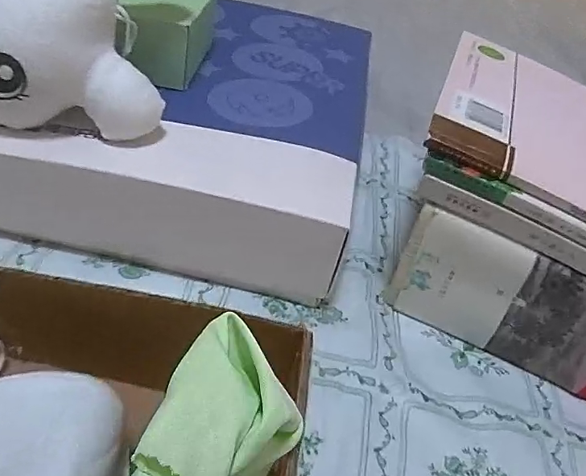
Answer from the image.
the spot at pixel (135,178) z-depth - 11.1in
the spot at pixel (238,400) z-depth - 5.4in
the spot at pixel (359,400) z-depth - 11.0in
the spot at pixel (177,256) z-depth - 12.1in
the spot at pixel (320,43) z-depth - 17.5in
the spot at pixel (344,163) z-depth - 12.7in
